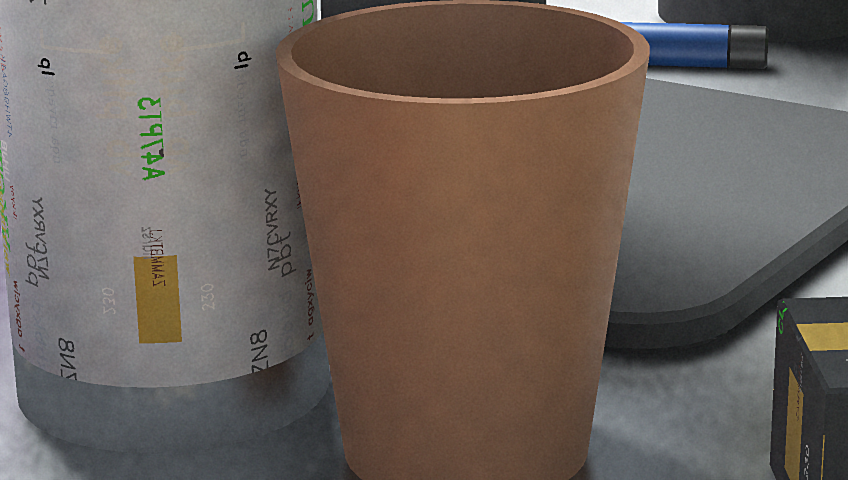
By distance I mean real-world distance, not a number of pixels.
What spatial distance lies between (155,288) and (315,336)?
0.142 ft

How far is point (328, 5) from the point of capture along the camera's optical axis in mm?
567

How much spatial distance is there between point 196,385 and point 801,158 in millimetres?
212

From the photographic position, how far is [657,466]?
43.3 centimetres

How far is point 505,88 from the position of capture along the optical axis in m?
0.444

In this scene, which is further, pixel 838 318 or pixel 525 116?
pixel 838 318

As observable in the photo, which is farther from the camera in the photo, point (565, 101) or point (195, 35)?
point (195, 35)

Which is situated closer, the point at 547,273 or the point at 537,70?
the point at 547,273

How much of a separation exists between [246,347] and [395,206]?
0.065 metres

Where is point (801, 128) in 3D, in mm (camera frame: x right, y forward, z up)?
(107, 604, 32)

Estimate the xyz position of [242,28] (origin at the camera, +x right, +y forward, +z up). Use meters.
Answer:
(-0.035, 0.417, 0.041)

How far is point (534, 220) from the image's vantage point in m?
0.391

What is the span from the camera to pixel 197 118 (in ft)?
1.371

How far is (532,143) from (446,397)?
55 mm

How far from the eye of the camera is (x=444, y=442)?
1.351 feet

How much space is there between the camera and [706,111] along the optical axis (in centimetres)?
62.0

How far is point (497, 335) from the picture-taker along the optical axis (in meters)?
0.401
